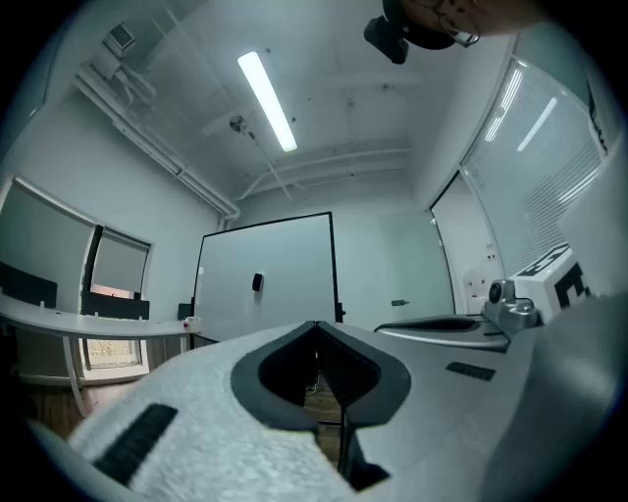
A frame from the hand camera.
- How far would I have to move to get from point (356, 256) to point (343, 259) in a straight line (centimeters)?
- about 18.8 centimeters
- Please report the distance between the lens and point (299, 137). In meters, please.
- about 1.977 meters
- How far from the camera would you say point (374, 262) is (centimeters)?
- about 199.8 centimeters
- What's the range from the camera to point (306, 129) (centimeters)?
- about 185.5 centimeters
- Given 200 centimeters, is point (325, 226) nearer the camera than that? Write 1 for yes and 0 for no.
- 1
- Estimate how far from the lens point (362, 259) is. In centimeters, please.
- about 204.9 centimeters
